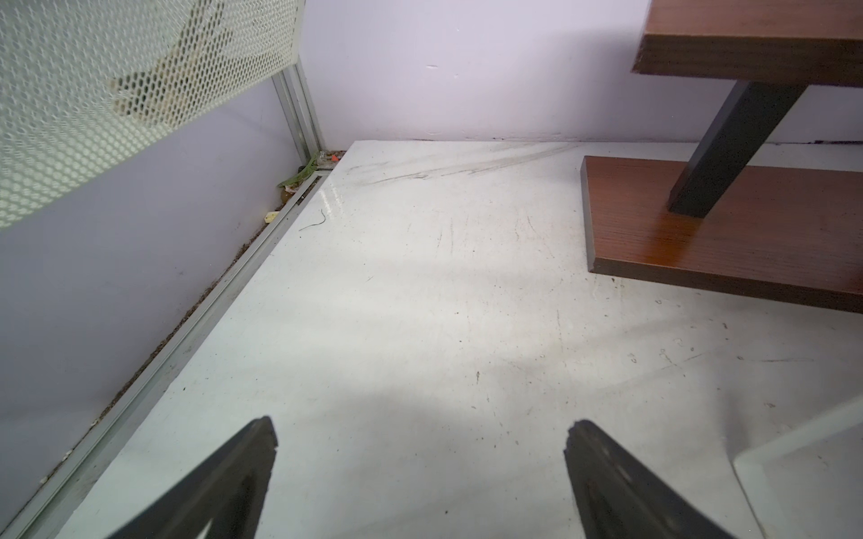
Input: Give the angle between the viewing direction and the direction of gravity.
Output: Approximately 44°
